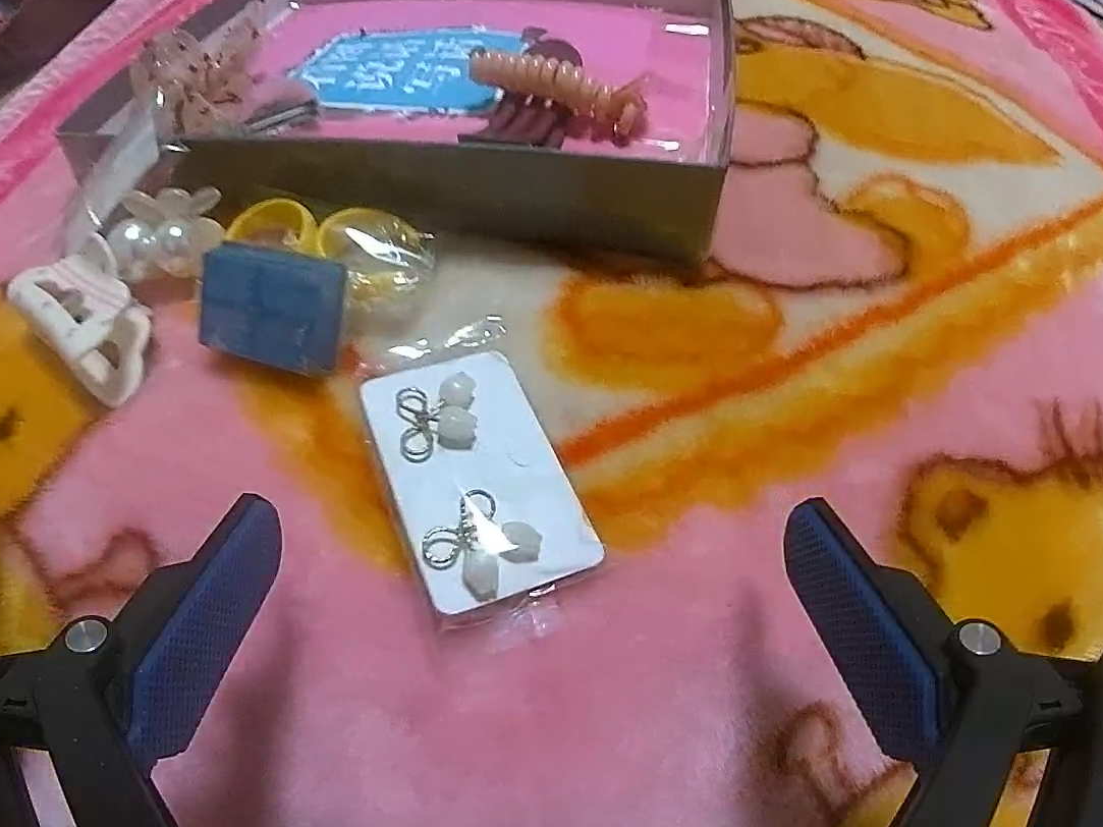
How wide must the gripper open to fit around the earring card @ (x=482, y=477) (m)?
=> 0.041 metres.
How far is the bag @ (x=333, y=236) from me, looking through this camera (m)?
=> 0.199 metres.
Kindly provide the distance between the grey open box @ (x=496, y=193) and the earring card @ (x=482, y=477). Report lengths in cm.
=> 9.7 centimetres.
